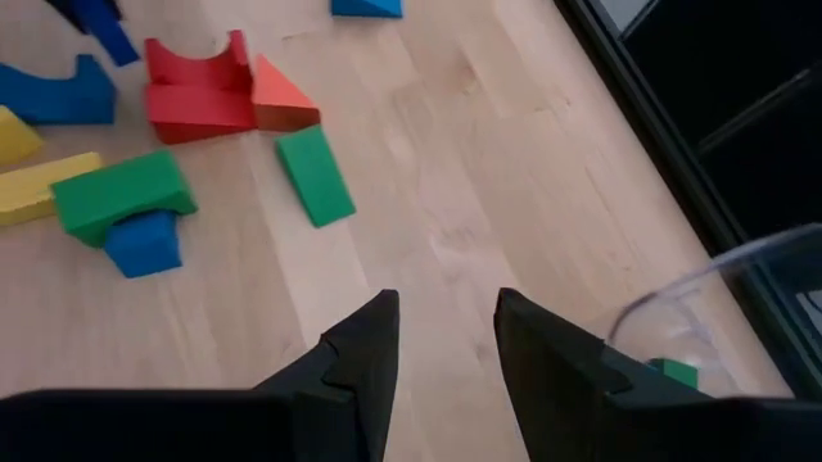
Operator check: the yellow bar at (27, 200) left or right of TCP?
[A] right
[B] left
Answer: [B]
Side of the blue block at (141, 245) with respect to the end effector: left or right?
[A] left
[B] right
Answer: [A]
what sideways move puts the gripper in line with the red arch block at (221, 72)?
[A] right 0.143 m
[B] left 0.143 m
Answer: [B]
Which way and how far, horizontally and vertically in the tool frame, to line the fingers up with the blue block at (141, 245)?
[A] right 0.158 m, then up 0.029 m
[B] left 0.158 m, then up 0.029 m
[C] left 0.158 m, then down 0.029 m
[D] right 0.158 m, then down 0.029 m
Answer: [C]
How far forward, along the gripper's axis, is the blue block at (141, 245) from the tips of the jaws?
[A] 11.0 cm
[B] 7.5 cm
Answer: [A]
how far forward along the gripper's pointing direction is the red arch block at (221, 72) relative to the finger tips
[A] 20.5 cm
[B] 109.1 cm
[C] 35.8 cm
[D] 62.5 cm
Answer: [A]
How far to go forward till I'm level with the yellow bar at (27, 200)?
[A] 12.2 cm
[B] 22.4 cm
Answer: [A]
